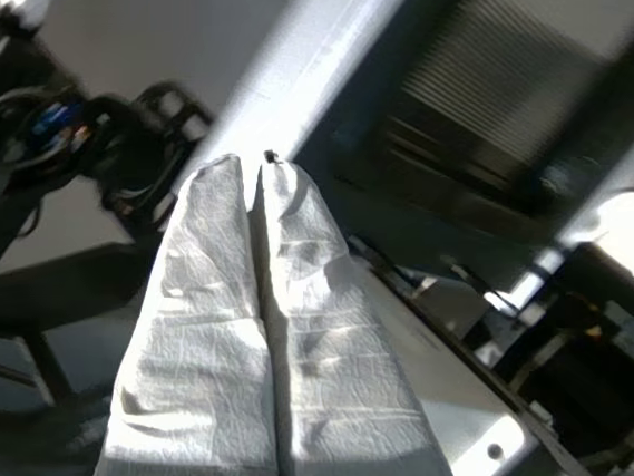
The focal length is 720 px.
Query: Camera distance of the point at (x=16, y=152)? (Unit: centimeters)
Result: 57.5 cm.
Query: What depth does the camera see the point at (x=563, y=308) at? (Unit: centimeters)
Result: 104.5 cm.
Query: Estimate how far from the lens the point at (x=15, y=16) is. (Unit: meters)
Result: 0.517 m.
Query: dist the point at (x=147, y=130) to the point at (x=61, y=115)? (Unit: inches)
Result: 3.4 in.
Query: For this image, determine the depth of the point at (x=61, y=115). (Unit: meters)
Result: 0.583 m.
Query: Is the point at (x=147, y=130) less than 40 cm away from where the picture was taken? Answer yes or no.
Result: No.
